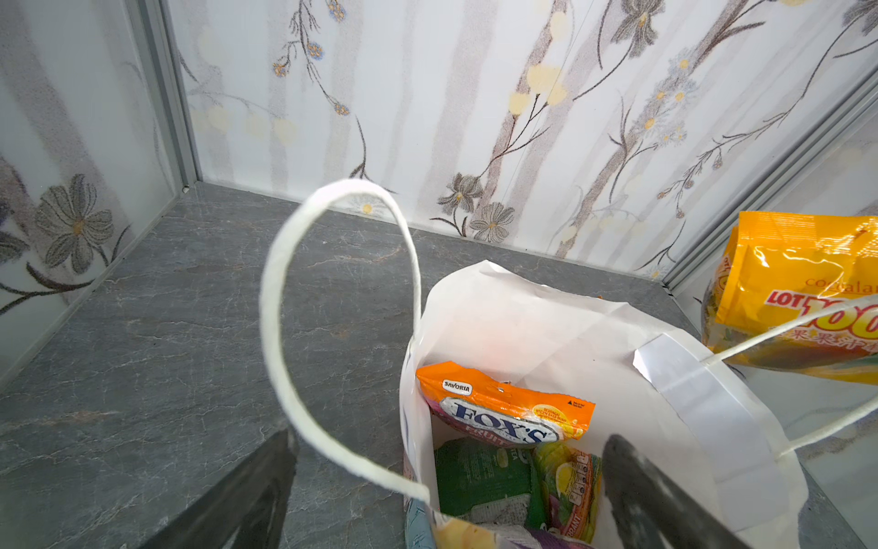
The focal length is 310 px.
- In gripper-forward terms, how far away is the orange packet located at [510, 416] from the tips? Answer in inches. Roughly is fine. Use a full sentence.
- The forward distance from the fingertips along the approach axis to the orange packet located at [510, 416] is 3 in.
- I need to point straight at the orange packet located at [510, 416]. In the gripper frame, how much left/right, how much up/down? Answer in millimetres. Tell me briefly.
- You'd move 40 mm right and 74 mm down.
